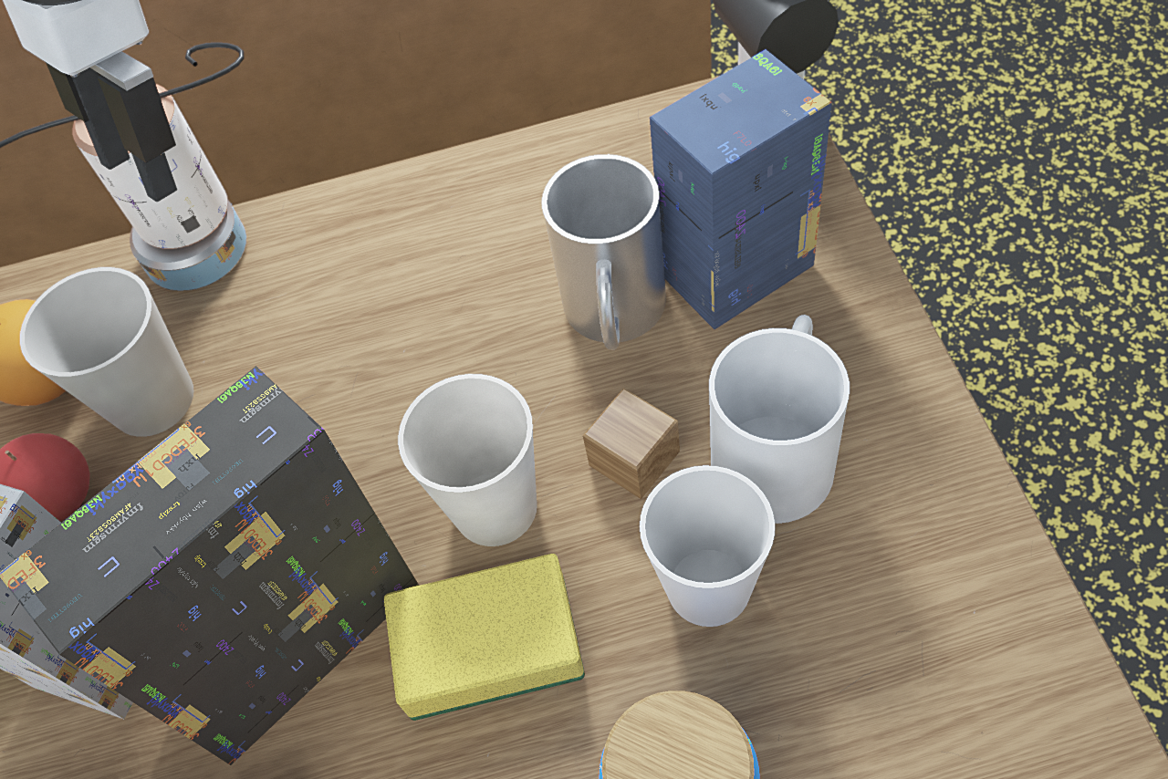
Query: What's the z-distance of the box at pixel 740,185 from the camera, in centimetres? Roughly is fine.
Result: Roughly 70 centimetres
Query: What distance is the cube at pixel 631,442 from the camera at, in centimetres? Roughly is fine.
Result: Roughly 72 centimetres
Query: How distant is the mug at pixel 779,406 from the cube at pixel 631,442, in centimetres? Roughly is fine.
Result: Roughly 11 centimetres
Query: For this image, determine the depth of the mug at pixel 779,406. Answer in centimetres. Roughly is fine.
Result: Roughly 75 centimetres
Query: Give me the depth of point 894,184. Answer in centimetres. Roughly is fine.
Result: Roughly 183 centimetres
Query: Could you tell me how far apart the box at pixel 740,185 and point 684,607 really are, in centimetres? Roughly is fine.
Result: Roughly 26 centimetres
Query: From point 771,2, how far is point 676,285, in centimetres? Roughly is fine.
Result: Roughly 21 centimetres
